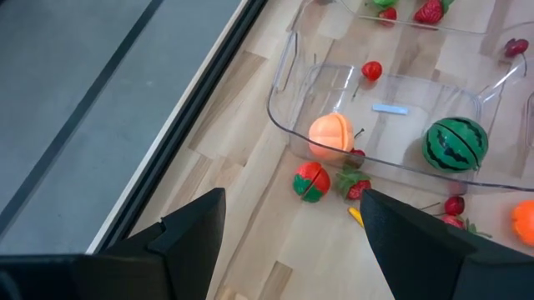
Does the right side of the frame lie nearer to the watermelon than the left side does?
Yes.
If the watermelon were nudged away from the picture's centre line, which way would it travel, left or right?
Right.
